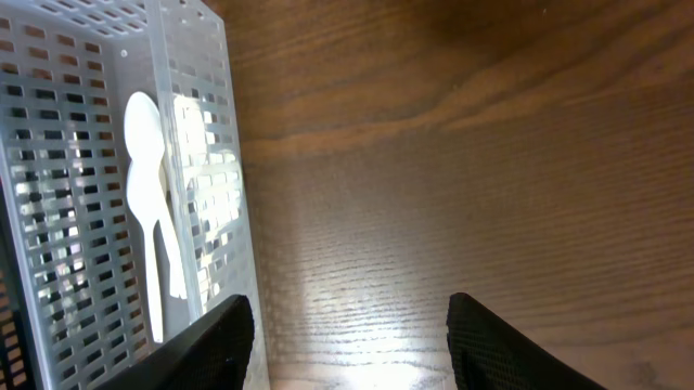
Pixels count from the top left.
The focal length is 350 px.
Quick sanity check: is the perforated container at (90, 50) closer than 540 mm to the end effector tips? Yes
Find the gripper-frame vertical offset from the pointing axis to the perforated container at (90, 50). 60 mm up
